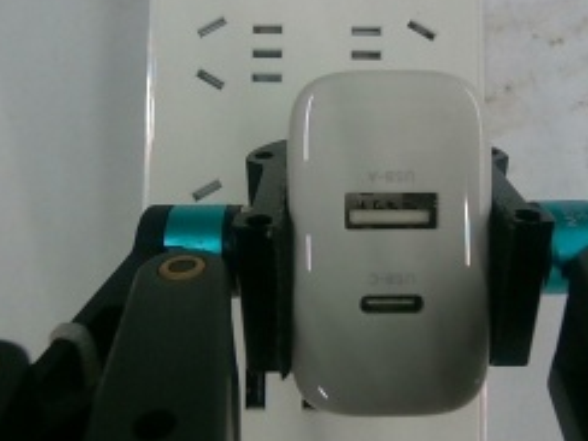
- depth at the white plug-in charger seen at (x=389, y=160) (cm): 9
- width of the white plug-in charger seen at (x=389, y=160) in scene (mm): 33
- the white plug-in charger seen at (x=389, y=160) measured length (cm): 6
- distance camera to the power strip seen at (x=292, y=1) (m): 0.13
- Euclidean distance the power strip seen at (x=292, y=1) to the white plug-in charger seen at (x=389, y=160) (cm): 7
